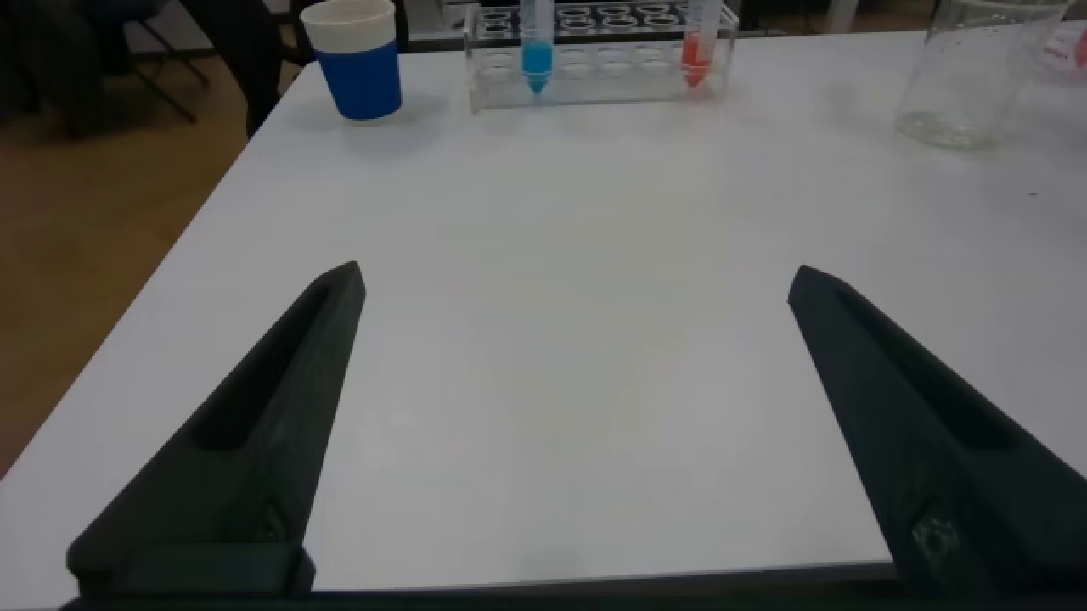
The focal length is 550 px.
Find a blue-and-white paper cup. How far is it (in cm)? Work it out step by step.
Pixel: (360, 43)
Edges: (319, 62), (395, 57)
Span in the image = √((395 - 319)² + (62 - 57)²) = 76 px
Actual span ≈ 6.4 cm
Distance = focal length · actual span / span in the image = 550 · 6.4 / 76 = 46.3 cm
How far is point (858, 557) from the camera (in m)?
0.212
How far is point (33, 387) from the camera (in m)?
1.226
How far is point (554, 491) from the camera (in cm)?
23.8
